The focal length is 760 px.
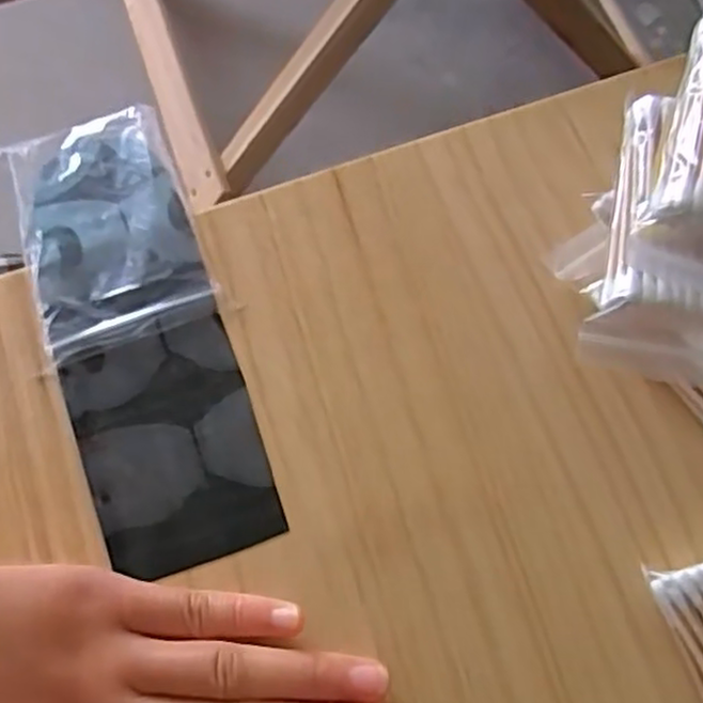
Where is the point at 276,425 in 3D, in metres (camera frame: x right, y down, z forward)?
(-0.027, 0.027, 0.271)

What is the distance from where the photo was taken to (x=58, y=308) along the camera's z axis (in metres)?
0.28

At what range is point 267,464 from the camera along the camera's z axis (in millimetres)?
265

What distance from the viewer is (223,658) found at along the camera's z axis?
0.737ft

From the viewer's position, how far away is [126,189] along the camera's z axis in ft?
0.99

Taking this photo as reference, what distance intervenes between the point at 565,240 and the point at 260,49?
816 millimetres

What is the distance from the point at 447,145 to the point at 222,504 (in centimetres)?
16.4

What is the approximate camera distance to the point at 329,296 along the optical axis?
286 millimetres

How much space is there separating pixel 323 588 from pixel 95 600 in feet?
0.23

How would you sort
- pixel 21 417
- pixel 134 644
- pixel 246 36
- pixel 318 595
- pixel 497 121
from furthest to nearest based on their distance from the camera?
pixel 246 36
pixel 497 121
pixel 21 417
pixel 318 595
pixel 134 644

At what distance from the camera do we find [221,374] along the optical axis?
27.5cm

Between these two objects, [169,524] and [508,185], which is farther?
[508,185]

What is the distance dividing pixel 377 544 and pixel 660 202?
137mm

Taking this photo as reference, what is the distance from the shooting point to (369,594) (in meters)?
0.25

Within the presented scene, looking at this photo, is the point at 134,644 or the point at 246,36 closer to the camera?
the point at 134,644

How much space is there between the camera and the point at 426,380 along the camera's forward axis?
27.5 centimetres

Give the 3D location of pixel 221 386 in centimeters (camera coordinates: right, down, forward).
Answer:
(-4.7, 1.3, 27.4)

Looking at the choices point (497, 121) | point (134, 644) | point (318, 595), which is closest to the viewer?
point (134, 644)

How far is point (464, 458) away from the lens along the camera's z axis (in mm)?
261

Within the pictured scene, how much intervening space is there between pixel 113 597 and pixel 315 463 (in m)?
0.08

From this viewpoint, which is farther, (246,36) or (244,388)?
(246,36)

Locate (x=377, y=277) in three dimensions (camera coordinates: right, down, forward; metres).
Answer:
(0.010, -0.028, 0.290)

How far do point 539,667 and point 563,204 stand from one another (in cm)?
16.8
